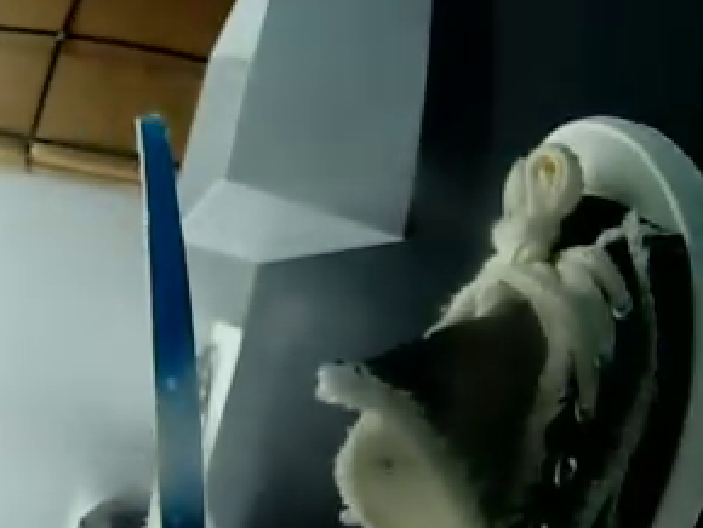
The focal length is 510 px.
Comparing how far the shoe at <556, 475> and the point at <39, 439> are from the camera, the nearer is the shoe at <556, 475>.
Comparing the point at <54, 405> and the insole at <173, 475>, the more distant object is the point at <54, 405>.
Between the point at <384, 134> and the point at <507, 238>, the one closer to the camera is the point at <507, 238>.
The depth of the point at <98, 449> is 52.1 in.
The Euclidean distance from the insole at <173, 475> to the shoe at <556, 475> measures 3.7 in.
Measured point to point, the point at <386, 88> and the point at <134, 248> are 46.7 in apart.
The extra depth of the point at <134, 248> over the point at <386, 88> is 39.0 in.
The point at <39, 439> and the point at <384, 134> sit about 55.3 in from each other.
